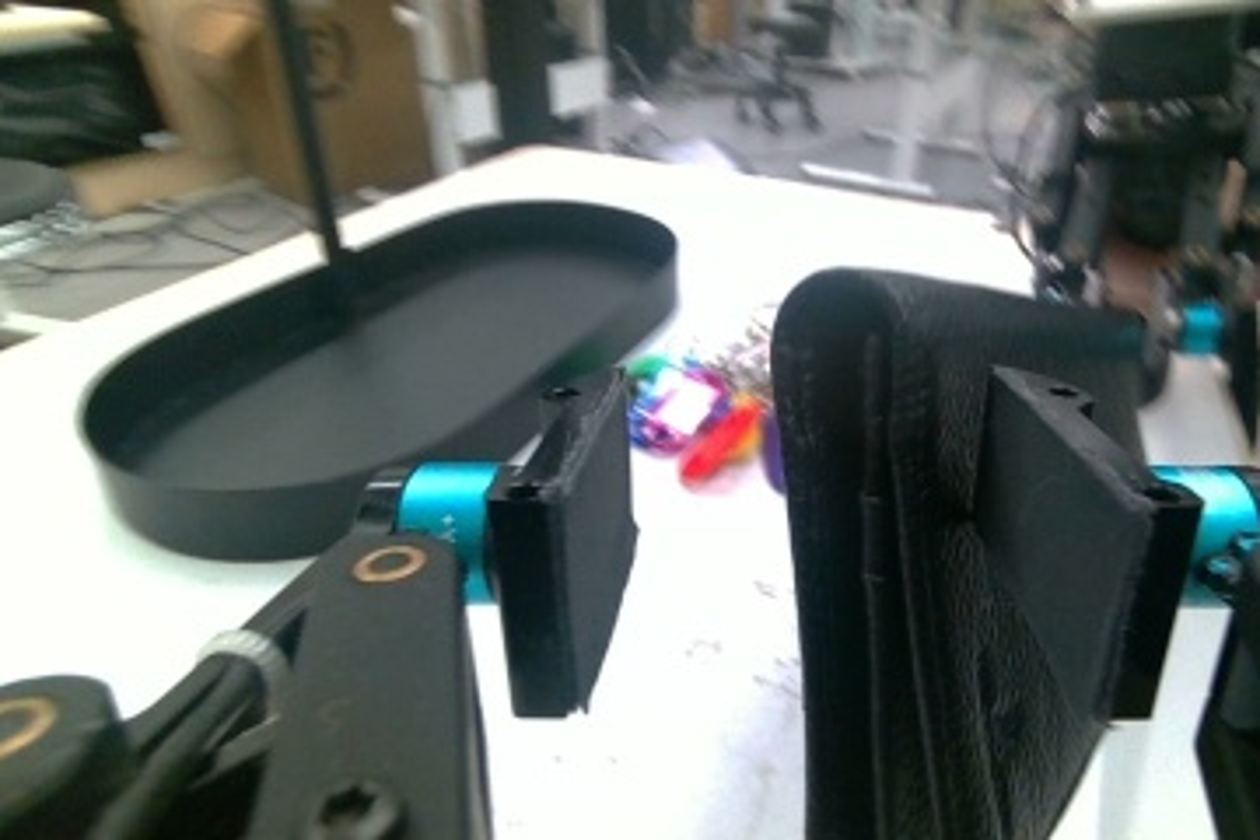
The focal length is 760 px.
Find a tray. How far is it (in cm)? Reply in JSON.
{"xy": [376, 365], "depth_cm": 35.1}
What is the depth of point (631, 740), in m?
0.200
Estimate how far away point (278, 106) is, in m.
2.120
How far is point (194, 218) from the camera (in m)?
2.185
